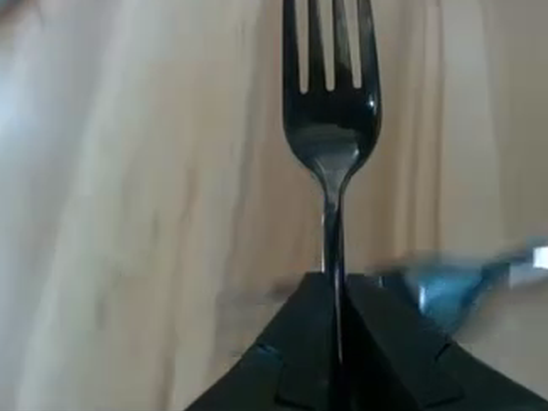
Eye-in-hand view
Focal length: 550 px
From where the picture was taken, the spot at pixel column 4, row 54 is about 22 cm away.
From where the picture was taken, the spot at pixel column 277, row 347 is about 7 cm away.
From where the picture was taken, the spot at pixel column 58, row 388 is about 15 cm away.
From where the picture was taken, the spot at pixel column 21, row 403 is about 15 cm away.
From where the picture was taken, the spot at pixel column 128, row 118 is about 19 cm away.
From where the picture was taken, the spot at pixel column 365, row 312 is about 9 cm away.
